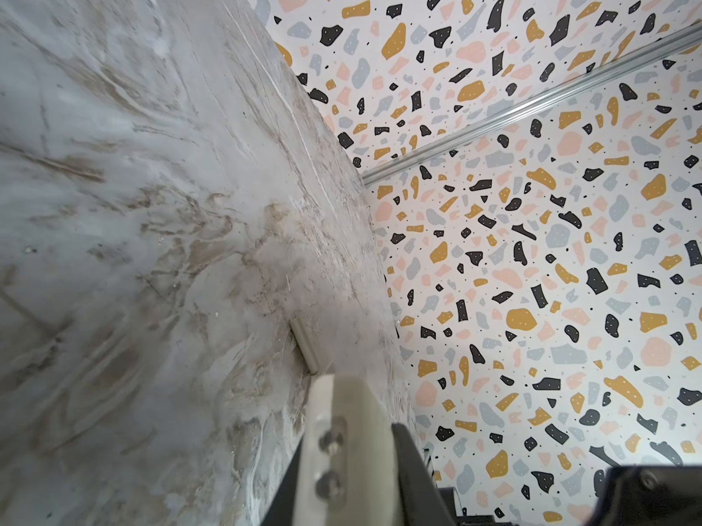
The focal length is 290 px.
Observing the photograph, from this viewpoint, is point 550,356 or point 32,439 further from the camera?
point 550,356

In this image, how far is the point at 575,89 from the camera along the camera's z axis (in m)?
0.767

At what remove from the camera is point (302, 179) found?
0.442 metres

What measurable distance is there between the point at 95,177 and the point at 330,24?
0.515 m

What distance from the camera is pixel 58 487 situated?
0.370 ft

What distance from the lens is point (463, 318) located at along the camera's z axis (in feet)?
2.515

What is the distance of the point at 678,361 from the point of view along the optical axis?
623 millimetres

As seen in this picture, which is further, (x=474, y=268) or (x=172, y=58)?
(x=474, y=268)

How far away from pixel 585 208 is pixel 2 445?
3.155 feet

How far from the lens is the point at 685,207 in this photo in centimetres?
67.5

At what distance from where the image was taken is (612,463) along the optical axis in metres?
0.611

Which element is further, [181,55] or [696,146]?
[696,146]

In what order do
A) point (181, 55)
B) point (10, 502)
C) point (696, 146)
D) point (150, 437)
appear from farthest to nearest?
1. point (696, 146)
2. point (181, 55)
3. point (150, 437)
4. point (10, 502)

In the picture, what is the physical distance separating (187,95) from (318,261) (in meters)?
0.223

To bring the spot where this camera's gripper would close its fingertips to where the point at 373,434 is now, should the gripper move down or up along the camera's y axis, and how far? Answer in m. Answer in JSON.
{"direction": "up", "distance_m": 0.020}

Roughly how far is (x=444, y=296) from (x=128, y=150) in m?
0.736

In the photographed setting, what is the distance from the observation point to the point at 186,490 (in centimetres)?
15.8

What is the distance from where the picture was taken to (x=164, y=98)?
22.8 cm

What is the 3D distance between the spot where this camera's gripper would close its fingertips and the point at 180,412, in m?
0.126

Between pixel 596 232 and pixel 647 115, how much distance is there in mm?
288

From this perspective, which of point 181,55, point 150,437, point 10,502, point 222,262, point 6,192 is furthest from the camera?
point 181,55

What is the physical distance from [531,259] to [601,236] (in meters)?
0.158

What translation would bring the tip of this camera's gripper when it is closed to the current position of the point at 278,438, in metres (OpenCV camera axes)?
(-0.059, 0.080, 0.144)

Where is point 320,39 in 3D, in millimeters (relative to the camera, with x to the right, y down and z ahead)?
(-56, -375, 550)

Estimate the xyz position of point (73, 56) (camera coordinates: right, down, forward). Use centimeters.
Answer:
(-15.7, -10.9, 17.3)

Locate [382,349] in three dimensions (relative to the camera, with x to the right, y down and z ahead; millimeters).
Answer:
(62, 163, 583)

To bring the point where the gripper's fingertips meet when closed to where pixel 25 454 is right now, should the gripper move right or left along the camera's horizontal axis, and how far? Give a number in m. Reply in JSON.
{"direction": "left", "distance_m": 0.122}
